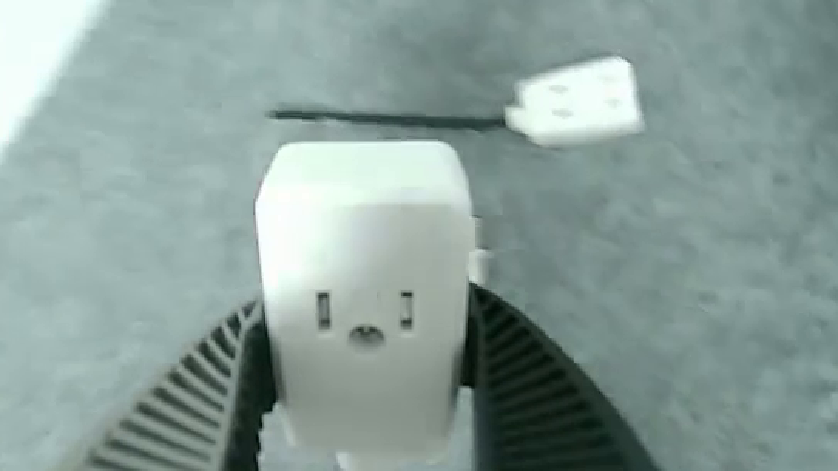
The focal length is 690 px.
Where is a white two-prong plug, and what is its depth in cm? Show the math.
Location: (581, 104)
Edges: (504, 118), (636, 92)
Span in the image = √((636 − 504)² + (118 − 92)²) = 135 px
True span ≈ 6.4 cm
Depth = focal length × true span ÷ span in the image = 690 × 6.4 ÷ 135 = 32.7 cm
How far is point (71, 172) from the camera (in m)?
0.430
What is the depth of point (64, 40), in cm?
45.2
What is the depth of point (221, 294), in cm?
37.5
